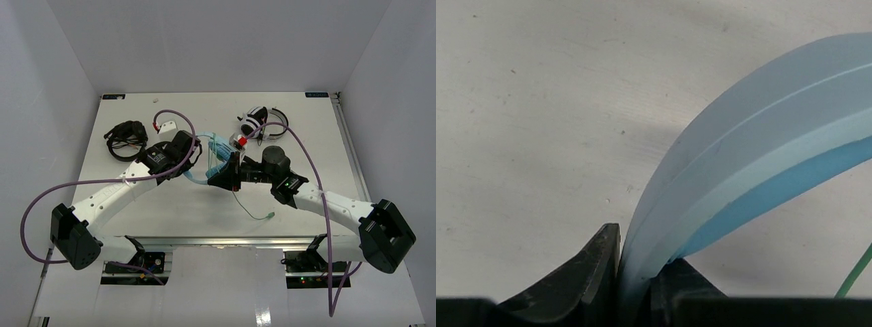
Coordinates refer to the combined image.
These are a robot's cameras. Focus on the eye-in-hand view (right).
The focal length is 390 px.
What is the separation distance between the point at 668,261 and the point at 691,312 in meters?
0.07

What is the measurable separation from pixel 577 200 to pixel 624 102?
0.09 m

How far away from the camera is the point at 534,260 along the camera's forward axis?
30.8 cm

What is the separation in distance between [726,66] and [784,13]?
0.07 meters

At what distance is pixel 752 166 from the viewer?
0.261 feet

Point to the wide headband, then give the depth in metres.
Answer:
(787, 97), 0.086 metres

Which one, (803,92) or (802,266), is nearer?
(803,92)

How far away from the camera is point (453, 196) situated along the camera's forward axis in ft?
0.97

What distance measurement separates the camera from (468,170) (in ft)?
0.98

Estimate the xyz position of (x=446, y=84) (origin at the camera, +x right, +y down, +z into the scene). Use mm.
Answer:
(-156, -59, 294)

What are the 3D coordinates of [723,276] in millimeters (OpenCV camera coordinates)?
(60, 98, 332)

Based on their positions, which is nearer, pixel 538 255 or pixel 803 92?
pixel 803 92

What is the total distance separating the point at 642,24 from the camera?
1.032ft

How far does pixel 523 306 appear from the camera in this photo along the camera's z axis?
0.229 feet

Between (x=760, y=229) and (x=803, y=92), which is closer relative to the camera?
(x=803, y=92)

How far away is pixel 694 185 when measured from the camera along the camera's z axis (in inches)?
3.42

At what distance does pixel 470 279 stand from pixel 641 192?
0.15 metres

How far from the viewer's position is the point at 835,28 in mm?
339
